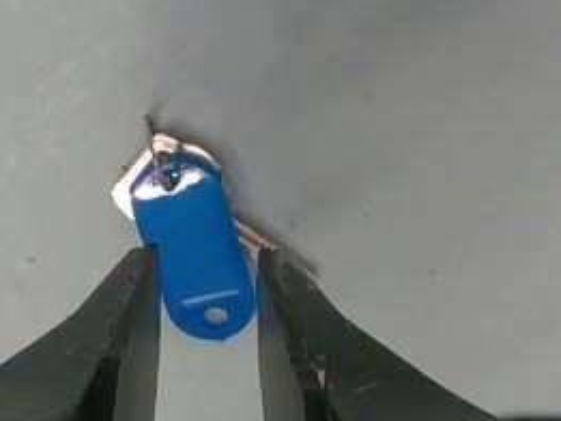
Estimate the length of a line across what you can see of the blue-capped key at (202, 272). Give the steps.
True size: about 4.7 cm
Endpoints: (163, 155), (225, 338)
Size in pixels = sqrt((225 - 163)^2 + (338 - 155)^2) = 193 px
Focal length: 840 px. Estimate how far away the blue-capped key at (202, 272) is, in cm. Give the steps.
Distance = focal length * true size / size in pixels = 840 * 4.7 / 193 = 20.5 cm
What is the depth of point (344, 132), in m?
0.194
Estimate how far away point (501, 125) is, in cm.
19.3
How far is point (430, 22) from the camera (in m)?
0.186
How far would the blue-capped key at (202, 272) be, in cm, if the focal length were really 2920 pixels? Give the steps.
Distance = focal length * true size / size in pixels = 2920 * 4.7 / 193 = 71.1 cm
